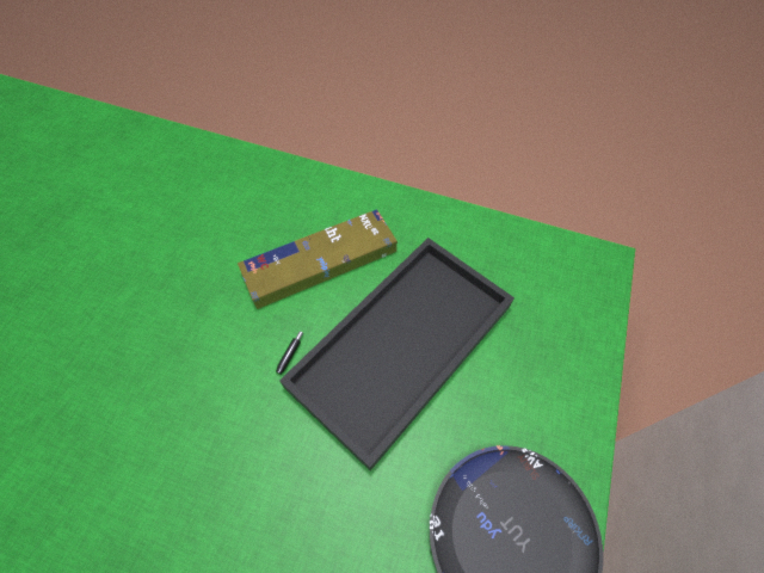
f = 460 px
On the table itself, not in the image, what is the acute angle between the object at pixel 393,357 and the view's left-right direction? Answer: 48 deg.
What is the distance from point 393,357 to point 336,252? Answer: 14.0 cm.
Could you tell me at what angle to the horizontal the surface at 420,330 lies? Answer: 0 deg.
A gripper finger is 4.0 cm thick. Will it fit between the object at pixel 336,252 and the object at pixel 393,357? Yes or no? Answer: No.
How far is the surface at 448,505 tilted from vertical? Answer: 67 deg.
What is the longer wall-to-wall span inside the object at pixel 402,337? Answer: 22.0 cm.
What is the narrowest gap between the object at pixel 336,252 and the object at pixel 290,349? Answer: 4.9 cm.
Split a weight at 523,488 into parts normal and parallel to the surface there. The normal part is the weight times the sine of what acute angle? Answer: 90 deg.
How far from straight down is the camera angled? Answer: 30 deg.
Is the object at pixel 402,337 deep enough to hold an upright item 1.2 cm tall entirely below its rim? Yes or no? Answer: Yes.
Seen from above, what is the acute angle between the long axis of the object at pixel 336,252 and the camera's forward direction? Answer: 63 deg.
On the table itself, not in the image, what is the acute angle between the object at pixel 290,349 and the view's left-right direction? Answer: 67 deg.
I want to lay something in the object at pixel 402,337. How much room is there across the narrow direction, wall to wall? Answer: 10.7 cm.
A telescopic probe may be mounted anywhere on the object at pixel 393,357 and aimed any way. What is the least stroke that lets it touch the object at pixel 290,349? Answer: 1.1 cm.
